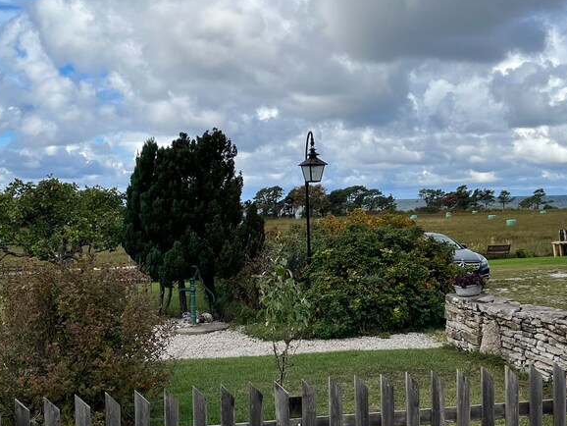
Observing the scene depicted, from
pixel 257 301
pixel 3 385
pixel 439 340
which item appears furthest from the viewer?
pixel 257 301

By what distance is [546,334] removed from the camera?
10943 mm

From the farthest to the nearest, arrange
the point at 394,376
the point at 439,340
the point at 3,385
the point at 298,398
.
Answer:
the point at 439,340
the point at 394,376
the point at 3,385
the point at 298,398

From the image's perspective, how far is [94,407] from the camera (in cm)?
905

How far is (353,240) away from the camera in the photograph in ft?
56.1

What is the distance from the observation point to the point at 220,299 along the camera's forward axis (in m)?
18.6

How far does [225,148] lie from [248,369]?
8.16 meters

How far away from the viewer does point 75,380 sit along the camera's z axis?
845 cm

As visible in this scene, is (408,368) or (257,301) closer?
(408,368)

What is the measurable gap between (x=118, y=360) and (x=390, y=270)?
850 centimetres

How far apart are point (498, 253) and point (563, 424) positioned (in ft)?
110

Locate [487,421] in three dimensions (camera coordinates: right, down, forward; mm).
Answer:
(1135, 1163, 4636)

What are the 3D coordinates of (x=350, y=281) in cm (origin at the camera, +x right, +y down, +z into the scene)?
(129, 131, 1609)

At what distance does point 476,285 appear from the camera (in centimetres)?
1465

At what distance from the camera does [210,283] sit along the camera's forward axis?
18.7 metres

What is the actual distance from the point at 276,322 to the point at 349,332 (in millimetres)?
6621

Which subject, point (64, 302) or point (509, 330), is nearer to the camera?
point (64, 302)

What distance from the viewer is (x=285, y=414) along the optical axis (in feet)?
14.4

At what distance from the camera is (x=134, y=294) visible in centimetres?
957

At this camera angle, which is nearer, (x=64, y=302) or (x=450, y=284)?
(x=64, y=302)

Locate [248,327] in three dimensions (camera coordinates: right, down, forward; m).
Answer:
(-0.69, 2.29, 16.82)

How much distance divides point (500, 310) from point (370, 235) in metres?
5.02

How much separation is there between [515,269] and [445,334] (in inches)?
542
